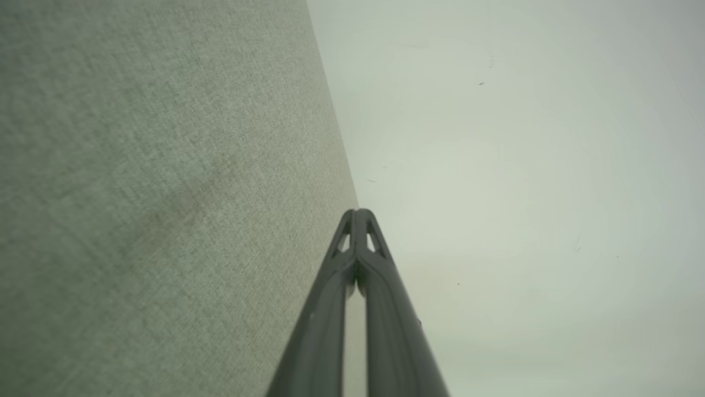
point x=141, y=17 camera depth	0.100 meters
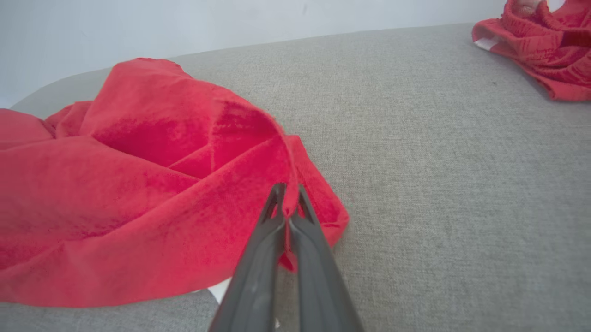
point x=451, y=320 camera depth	0.088 meters
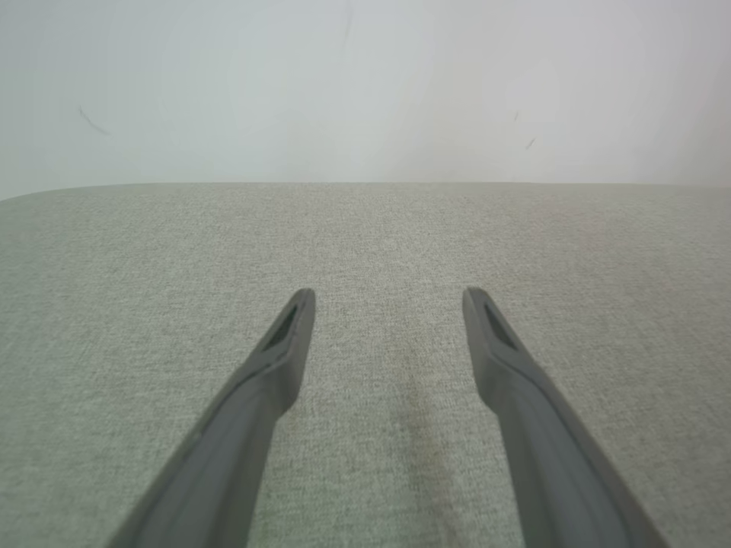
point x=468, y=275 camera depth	0.204 meters
